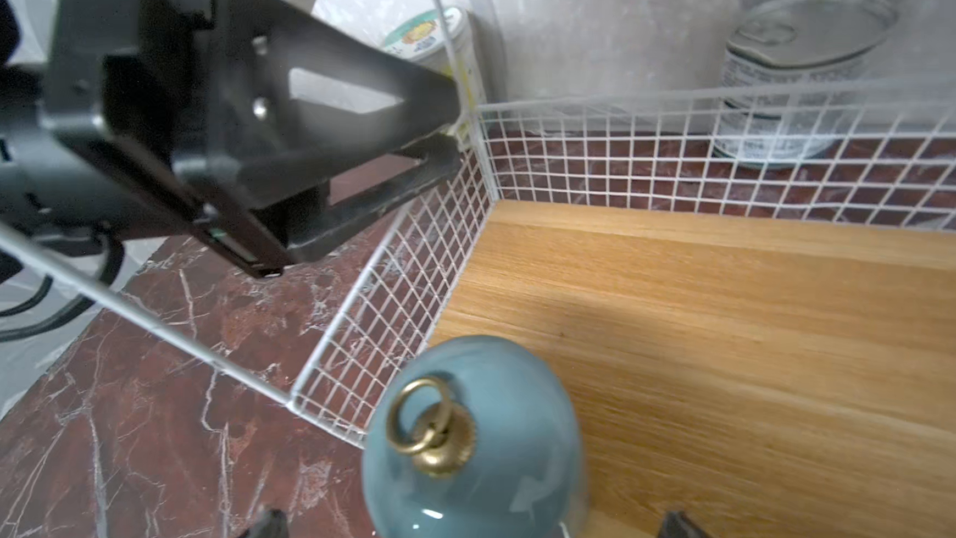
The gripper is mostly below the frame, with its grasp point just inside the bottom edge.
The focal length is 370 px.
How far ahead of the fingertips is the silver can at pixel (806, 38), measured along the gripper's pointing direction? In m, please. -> Close to 0.187 m.
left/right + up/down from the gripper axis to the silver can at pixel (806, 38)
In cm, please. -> The gripper should go 18.5 cm to the right and 12.4 cm up.
